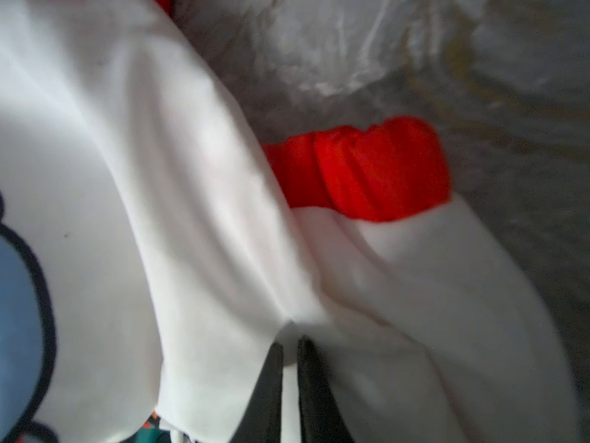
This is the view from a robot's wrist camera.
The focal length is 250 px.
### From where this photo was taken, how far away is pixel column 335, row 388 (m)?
0.079 m

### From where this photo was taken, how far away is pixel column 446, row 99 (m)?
0.062 m

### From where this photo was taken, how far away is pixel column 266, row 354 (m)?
0.088 m

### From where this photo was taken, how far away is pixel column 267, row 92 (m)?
0.090 m

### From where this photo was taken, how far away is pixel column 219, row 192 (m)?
0.082 m

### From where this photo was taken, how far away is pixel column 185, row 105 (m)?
0.080 m

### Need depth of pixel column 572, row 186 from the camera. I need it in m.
0.053 m

